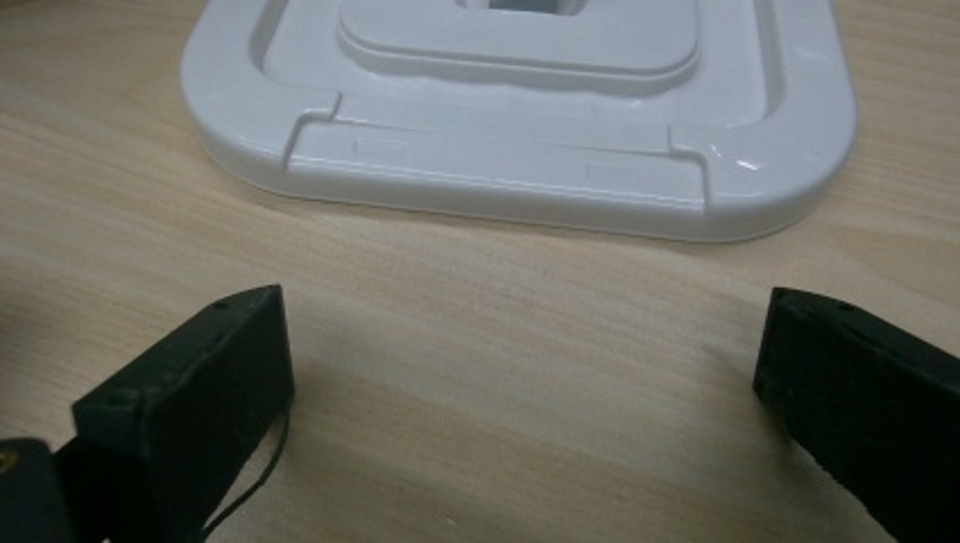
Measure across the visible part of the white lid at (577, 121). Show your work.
Real size: about 15.4 cm
Edge pixels: (198, 121), (854, 121)
Size in pixels = 854 - 198 = 656 px
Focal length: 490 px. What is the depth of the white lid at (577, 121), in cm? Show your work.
Distance = focal length * real size / size in pixels = 490 * 15.4 / 656 = 11.5 cm
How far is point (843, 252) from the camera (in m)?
0.113
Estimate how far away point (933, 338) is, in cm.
10.3
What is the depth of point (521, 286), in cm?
11.0
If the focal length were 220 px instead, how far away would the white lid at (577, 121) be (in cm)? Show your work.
Distance = focal length * real size / size in pixels = 220 * 15.4 / 656 = 5.2 cm
